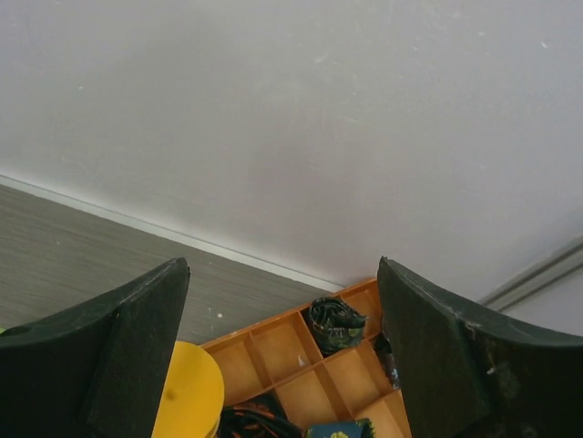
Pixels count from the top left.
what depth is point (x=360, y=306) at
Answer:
64.2 centimeters
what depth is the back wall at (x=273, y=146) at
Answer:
47.3 centimeters
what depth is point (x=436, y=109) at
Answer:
39.2 centimeters
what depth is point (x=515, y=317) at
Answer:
58.2 centimeters
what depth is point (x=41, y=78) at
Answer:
46.3 centimeters
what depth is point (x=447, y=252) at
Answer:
56.0 centimeters
